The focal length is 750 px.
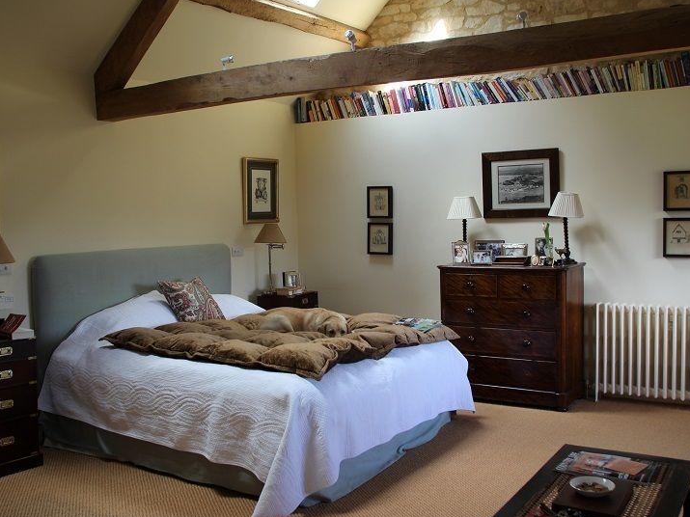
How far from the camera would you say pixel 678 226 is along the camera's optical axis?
18.6 ft

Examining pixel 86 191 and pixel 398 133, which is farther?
pixel 398 133

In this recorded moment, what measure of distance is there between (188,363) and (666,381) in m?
3.57

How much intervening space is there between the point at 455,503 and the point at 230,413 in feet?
4.15

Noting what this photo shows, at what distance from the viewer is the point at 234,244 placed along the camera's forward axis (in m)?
6.74

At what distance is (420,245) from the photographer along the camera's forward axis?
6829mm

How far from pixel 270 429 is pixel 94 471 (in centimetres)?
139

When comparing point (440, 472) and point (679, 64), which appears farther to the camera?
point (679, 64)

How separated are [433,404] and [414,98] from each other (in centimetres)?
309

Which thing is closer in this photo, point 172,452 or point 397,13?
point 172,452

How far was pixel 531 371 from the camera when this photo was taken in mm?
5752

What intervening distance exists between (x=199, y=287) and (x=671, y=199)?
3.64 m

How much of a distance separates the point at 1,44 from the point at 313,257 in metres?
3.50

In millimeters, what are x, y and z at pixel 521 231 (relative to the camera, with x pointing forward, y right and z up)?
(6303, 1478, 222)

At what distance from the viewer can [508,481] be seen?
13.9ft

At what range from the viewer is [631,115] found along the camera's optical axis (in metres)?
5.81

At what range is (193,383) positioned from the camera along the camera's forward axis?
13.8 ft

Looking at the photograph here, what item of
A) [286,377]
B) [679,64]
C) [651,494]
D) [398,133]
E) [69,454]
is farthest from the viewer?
[398,133]

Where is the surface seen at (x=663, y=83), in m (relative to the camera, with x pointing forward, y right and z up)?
(5.75, 2.43, 1.34)

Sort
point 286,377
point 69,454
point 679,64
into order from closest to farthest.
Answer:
point 286,377 → point 69,454 → point 679,64

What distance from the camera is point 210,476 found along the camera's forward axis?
4149mm

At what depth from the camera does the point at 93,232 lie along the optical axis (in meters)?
5.53

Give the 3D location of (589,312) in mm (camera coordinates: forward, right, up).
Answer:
(6098, 1975, -441)
